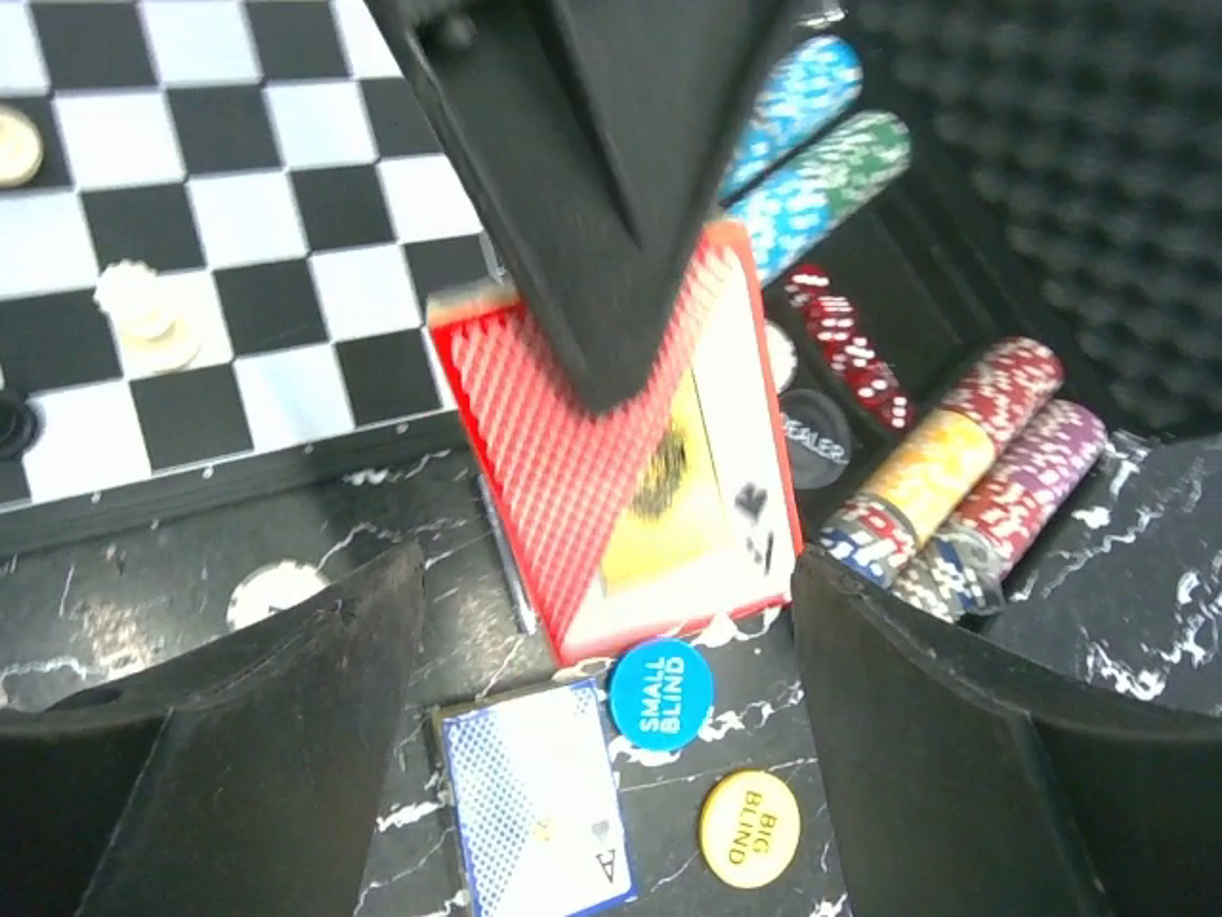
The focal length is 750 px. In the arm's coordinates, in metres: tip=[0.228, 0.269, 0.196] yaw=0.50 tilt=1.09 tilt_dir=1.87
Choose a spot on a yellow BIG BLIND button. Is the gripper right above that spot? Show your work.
Yellow BIG BLIND button: at (749, 820)
Where the gripper would land: (568, 571)
Offset right in the picture ≈ 0.135 m
Offset up in the picture ≈ -0.102 m
Picture right, in the arm's axes = (cos(yaw), sin(yaw)) = (cos(0.50), sin(0.50)) = (0.878, 0.479)
Picture up, in the arm's axes = (-sin(yaw), cos(yaw)) = (-0.479, 0.878)
Move = offset right × picture right + offset up × picture up = 0.135 × (0.878, 0.479) + (-0.102) × (-0.479, 0.878) = (0.167, -0.025) m
New position = tip + move = (0.228, 0.269) + (0.167, -0.025) = (0.395, 0.244) m
Length of the move = √(0.167² + (-0.025)²) = 0.169 m
Lined up (within 0.02 m)? 0.169 ≥ 0.02, so no
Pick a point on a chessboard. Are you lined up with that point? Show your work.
Chessboard: at (243, 148)
Where the gripper would land: (568, 571)
Offset right in the picture ≈ -0.095 m
Offset up in the picture ≈ 0.167 m
Picture right, in the arm's axes = (cos(yaw), sin(yaw)) = (cos(0.50), sin(0.50)) = (0.878, 0.479)
Picture up, in the arm's axes = (-sin(yaw), cos(yaw)) = (-0.479, 0.878)
Move = offset right × picture right + offset up × picture up = -0.095 × (0.878, 0.479) + 0.167 × (-0.479, 0.878) = (-0.163, 0.101) m
New position = tip + move = (0.228, 0.269) + (-0.163, 0.101) = (0.065, 0.370) m
Length of the move = √((-0.163)² + 0.101²) = 0.192 m
Lined up (within 0.02 m)? 0.192 ≥ 0.02, so no
